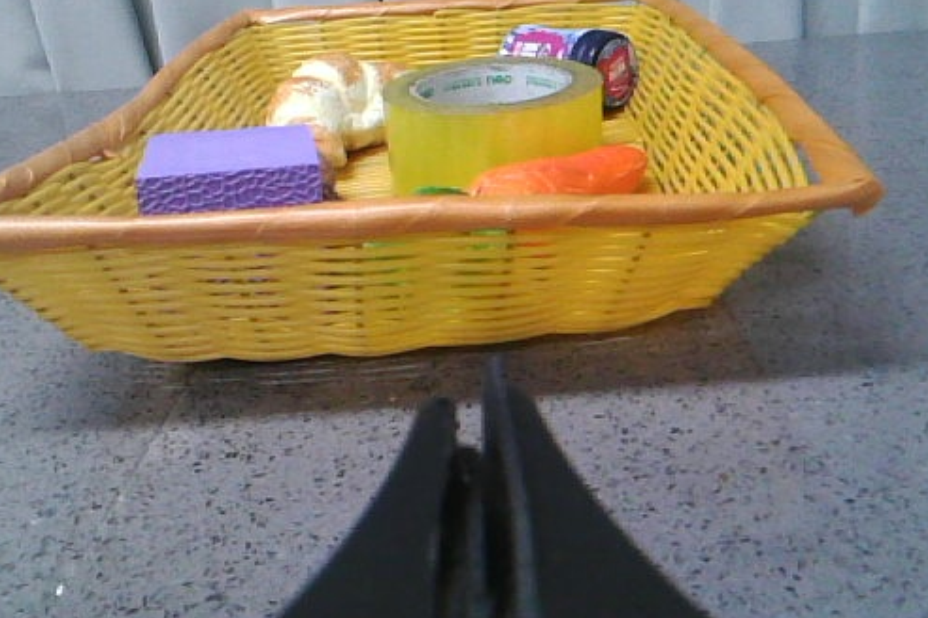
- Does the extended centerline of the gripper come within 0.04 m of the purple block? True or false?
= false
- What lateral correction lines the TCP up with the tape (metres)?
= 0.01 to the right
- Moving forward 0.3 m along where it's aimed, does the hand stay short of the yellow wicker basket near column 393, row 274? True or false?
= false
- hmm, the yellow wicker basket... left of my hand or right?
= left
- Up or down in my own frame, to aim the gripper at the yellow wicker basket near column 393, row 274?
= down
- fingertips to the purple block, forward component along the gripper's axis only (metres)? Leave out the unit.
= 0.20
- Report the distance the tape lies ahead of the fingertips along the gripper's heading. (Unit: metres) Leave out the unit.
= 0.31
